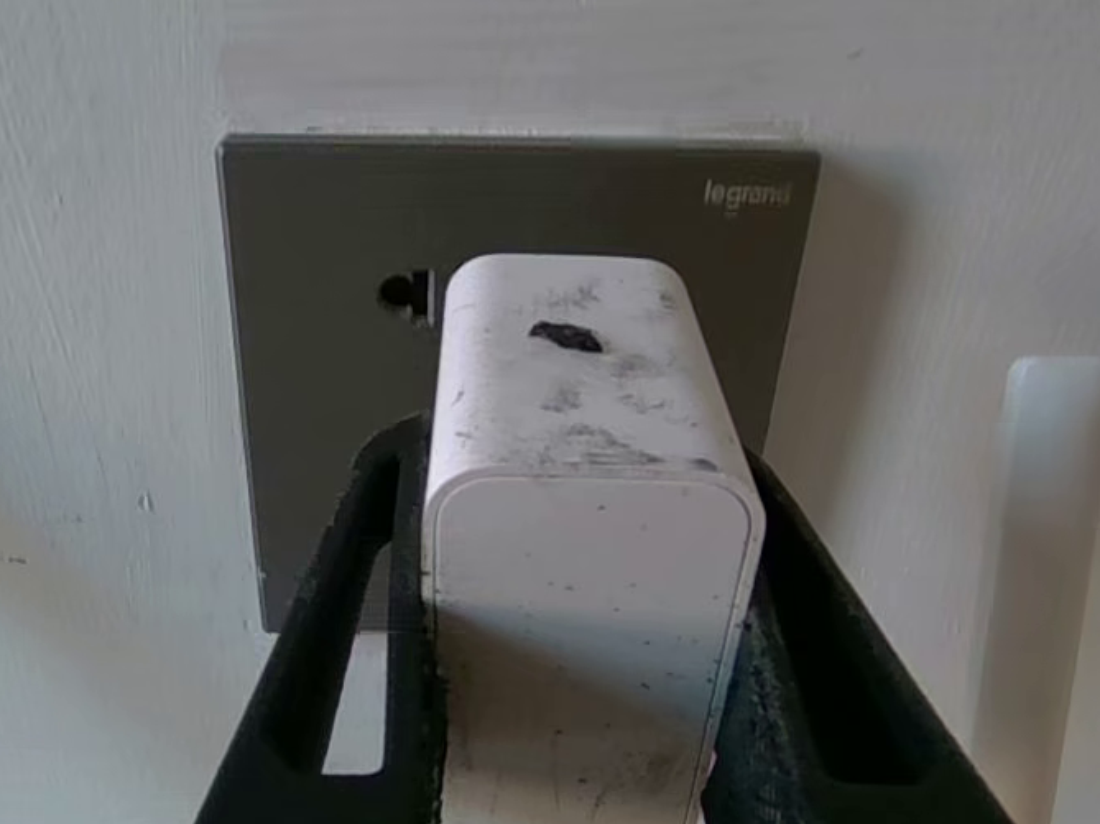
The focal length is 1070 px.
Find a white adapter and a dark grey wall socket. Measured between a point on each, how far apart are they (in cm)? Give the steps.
White adapter: at (592, 515), depth ~ 9.2 cm
Dark grey wall socket: at (359, 214), depth ~ 16.0 cm
Difference across the image ~ 5.1 cm
Depth difference = 16.0 - 9.2 = 6.8 cm
Total distance = sqrt(difference across the image**2 + depth difference**2) = sqrt(5.1**2 + 6.8**2) = 8.5 cm
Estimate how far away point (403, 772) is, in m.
0.08
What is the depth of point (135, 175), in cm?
16.4
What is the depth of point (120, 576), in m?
0.20
